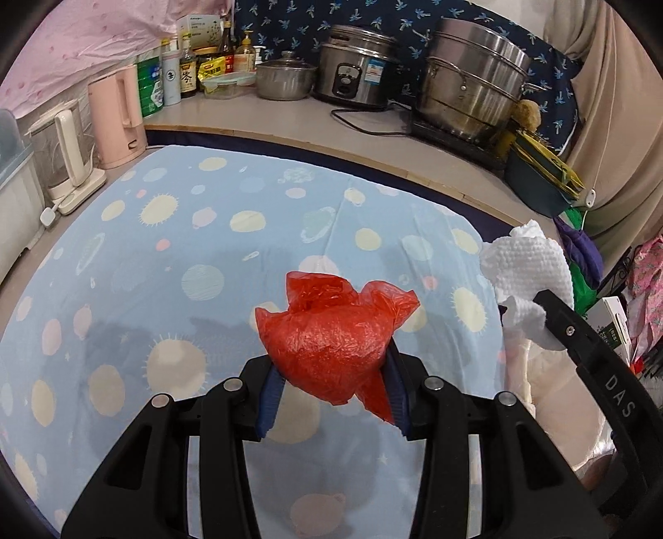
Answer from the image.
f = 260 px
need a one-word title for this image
Kitchen

Which sits further from the lens, the surface at (x=272, y=369) or the surface at (x=471, y=368)?
The more distant is the surface at (x=471, y=368).

Would you say the surface at (x=426, y=205) sits under 63 cm away from the camera? Yes or no?
yes

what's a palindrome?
It's a word or phrase that reads the same forwards and backwards.

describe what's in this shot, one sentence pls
A black two-jaw gripper holds a crumpled red plastic bag over a covered surface, with cookware and bottles on a counter behind it.

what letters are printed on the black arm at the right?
DAS

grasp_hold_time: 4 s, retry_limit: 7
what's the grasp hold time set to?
4 s

For this image, is the camera closer to the bottle near (x=189, y=77) or not, when compared with the blue spotted tablecloth near (x=257, y=257)? Yes or no?
no

